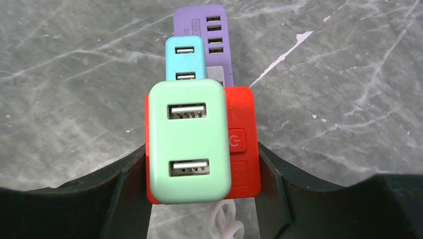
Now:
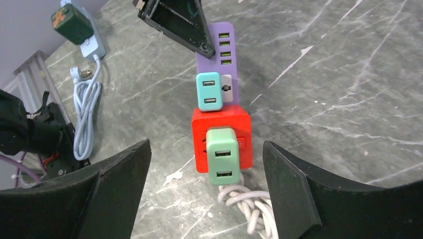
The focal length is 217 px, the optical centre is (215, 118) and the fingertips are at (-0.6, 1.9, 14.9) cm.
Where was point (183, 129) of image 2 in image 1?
[110, 145]
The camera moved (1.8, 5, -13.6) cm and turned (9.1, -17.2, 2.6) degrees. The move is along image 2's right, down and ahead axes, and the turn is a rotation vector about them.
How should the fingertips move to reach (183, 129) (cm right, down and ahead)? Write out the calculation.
Same point in image 1: (110, 145)
Lens distortion: small
Corrected for the turn = (110, 145) rotated by (-9.1, 17.2, -2.6) degrees = (182, 180)
Shift in y = 180 - 129 = 51 px
Pixels from centre = 180 - 118 = 62 px
Depth = (focal length * move down - pixels from centre * move ahead) / shift = (217 * 5 - 62 * (-13.6)) / 51 = (1085 - (-843.2)) / 51 = 1928.2 / 51 = 37.8 cm
Right of the camera = (x - centre x) * depth / focal length = (183 - 215) * 37.8 / 217 = -5.6 cm
Down from the camera = (y - centre y) * depth / focal length = (129 - 118) * 37.8 / 217 = 1.9 cm
Offset = (right, down, depth) - fingertips = (-5.6, 1.9, 37.8) - (-0.6, 1.9, 14.9) = (-5.0, 0.0, 22.9) cm
Would the fingertips close on that exact spot? no
